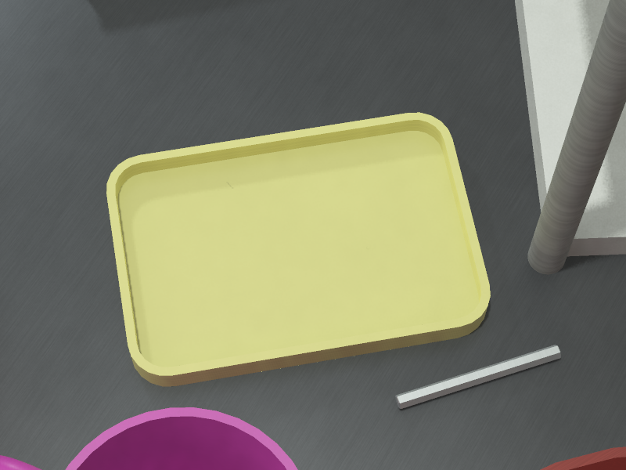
**Question:** Give an estimate of the distance between the tray at [294, 248] and the spot at [252, 420].
a: 174 mm
b: 45 mm
c: 71 mm
d: 111 mm
**Answer:** c

**Question:** the depth at the tray at [294, 248]?
a: 368 mm
b: 591 mm
**Answer:** b

**Question:** From the viewpoint of this shot, is the spot at [209, 457] under 200 mm away?
a: No
b: Yes
**Answer:** a

**Question:** Estimate depth: the spot at [88, 156].
a: 1111 mm
b: 612 mm
**Answer:** b

**Question:** From the camera, how far is the spot at [367, 420]?
a: 330 mm
b: 565 mm
c: 966 mm
**Answer:** b

**Question:** How much distance separates the camera from the spot at [113, 208]?
a: 840 mm
b: 588 mm
c: 412 mm
**Answer:** b

